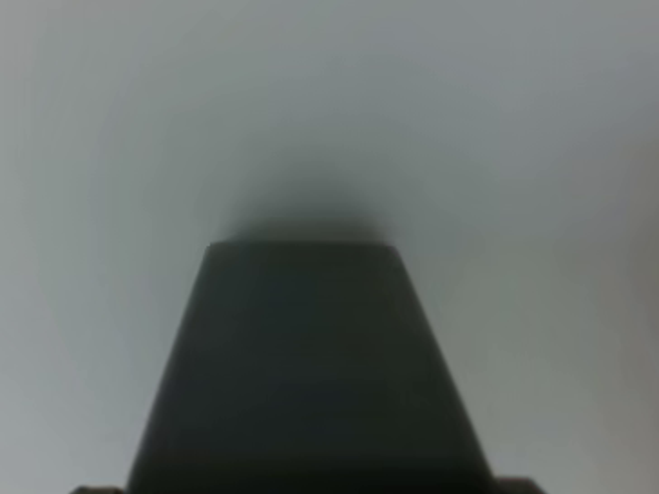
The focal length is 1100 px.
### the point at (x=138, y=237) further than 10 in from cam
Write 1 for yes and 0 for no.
0

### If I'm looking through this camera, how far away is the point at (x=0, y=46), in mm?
162 mm

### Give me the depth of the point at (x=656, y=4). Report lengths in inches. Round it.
7 in

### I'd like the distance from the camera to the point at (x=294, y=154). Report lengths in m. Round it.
0.17 m

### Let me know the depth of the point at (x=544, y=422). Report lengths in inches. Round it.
7 in

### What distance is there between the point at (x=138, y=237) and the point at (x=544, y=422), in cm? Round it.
7 cm

